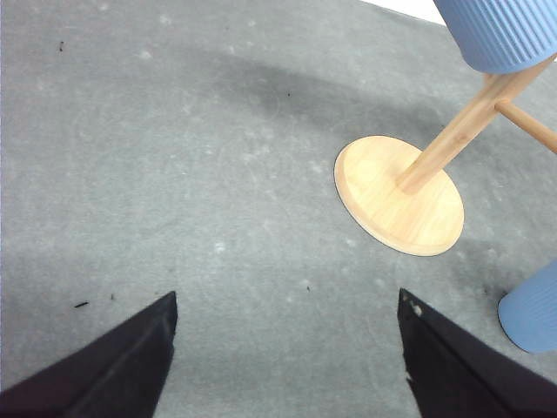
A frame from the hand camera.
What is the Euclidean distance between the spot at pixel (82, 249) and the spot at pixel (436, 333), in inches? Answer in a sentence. Measured point to point, the spot at pixel (82, 249) and the spot at pixel (436, 333) are 10.2 in apart.
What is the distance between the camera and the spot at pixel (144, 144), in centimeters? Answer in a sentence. The spot at pixel (144, 144) has a depth from the camera of 35.4 cm.
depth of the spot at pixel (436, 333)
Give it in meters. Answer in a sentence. Seen from the camera, the spot at pixel (436, 333) lies at a depth of 0.100 m.
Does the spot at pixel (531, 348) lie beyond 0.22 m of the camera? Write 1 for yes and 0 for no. 1
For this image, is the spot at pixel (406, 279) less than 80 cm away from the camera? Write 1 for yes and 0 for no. 1
